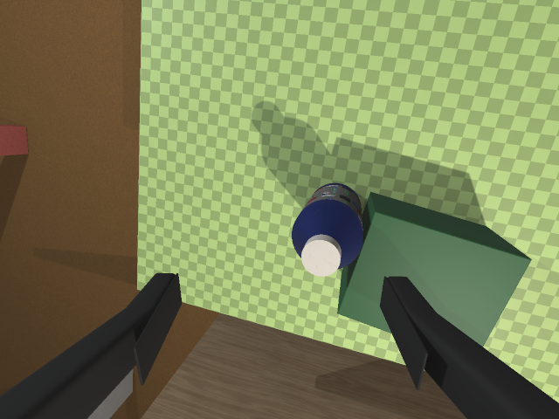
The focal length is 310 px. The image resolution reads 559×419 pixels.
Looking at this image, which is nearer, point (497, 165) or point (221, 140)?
point (497, 165)

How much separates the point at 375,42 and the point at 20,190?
1.788m

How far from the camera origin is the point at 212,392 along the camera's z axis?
0.698 meters

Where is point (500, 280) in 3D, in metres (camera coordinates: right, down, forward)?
(0.193, 0.062, 0.271)

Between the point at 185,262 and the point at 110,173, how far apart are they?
109.7 centimetres

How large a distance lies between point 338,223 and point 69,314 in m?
1.862

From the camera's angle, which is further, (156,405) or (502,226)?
(156,405)

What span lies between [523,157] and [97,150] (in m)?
1.469

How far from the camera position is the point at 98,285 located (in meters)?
1.524

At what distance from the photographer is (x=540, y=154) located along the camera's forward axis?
32.5 centimetres

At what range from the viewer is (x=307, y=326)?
440 millimetres

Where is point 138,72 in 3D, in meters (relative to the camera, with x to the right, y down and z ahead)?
(-0.552, -0.534, 1.210)

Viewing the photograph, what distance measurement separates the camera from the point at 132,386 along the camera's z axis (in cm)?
162.8

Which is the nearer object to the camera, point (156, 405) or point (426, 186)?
point (426, 186)

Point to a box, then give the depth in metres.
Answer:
(434, 263), 0.280 metres

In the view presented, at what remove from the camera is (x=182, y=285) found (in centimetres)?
47.4

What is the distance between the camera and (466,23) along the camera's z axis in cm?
31.3

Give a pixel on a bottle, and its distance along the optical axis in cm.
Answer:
[328, 230], 25.4 cm

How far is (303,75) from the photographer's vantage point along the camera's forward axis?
0.361 meters
